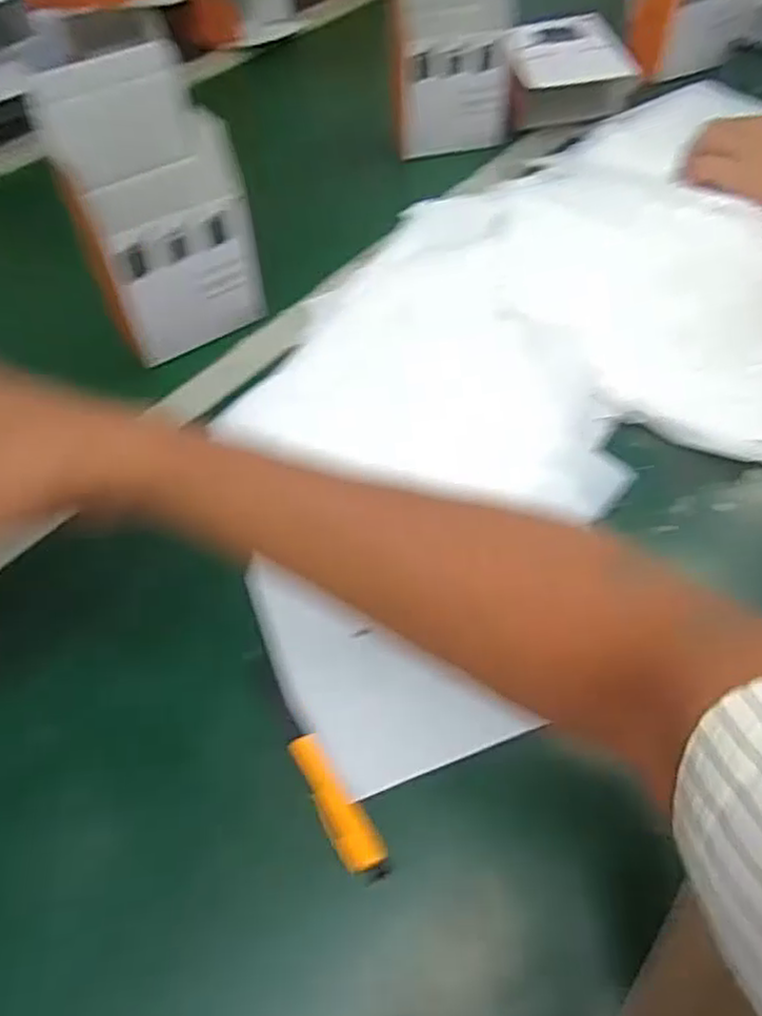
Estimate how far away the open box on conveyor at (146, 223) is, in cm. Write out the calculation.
Edge pixels: (99, 54), (214, 341)
Actual size ≈ 22.1 cm
Size in the image = sqrt((214 - 99)^2 + (341 - 54)^2) = 309 px
Focal length ≈ 710 px
Distance = focal length * actual size / size in the image = 710 * 22.1 / 309 = 50.8 cm
